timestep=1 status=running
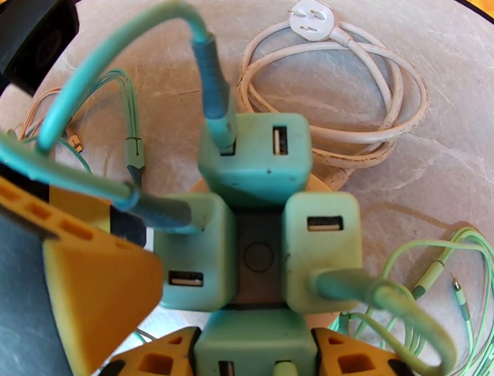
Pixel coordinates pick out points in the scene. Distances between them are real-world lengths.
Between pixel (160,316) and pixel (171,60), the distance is 8.1 inches.
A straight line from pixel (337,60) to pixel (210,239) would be 6.5 inches long.
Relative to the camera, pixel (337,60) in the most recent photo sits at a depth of 6.6 inches.
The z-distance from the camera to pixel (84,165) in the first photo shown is 7.4 inches.
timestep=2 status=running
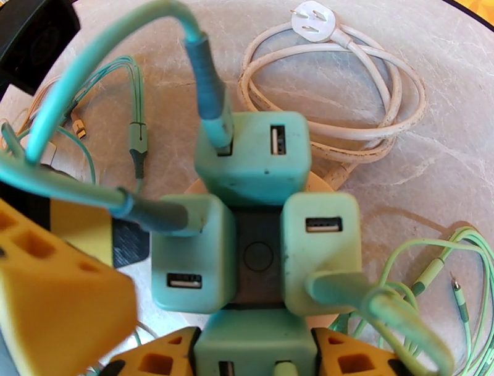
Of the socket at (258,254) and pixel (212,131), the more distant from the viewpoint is the socket at (258,254).
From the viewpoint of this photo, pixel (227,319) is 3.5 inches away.
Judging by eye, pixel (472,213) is 5.4 inches from the camera.
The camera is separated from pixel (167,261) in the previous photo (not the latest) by 3.1 inches.
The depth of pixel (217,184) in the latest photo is 3.6 inches.
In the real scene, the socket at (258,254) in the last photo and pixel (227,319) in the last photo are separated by 1.2 inches, point to point.
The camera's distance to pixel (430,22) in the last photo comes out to 6.6 inches.
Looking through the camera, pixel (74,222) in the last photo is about 4.0 inches away.
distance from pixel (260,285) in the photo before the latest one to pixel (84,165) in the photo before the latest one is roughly 7.3 inches
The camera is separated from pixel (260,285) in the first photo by 4.2 inches.
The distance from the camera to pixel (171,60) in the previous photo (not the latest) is 7.5 inches.
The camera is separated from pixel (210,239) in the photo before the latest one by 3.2 inches.
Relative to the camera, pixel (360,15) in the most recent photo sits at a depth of 6.9 inches.
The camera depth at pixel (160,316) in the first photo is 6.4 inches.
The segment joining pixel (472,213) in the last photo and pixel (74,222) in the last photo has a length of 9.8 inches.
